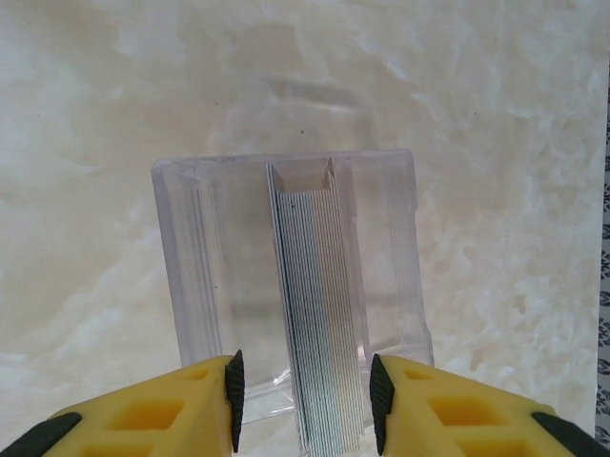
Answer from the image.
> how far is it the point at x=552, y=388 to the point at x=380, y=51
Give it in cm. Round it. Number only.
25
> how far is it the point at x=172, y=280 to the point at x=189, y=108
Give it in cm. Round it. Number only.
8
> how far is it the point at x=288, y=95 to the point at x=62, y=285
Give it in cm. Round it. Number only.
13
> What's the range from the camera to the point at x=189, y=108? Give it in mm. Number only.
165
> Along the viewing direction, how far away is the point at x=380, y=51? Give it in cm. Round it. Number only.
20
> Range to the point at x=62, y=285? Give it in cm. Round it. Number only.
15
